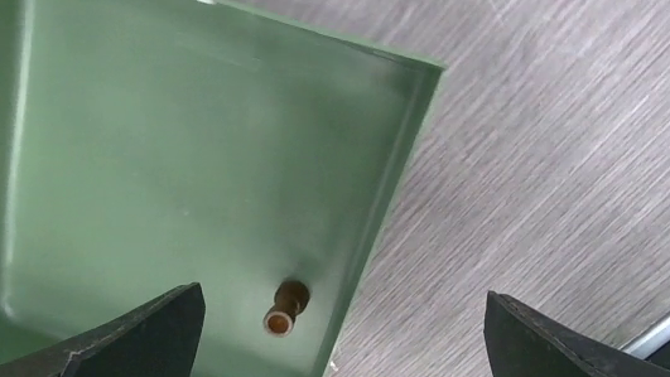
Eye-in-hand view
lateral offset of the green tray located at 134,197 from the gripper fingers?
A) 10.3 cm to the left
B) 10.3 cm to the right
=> A
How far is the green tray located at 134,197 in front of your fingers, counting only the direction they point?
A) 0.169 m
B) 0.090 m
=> B
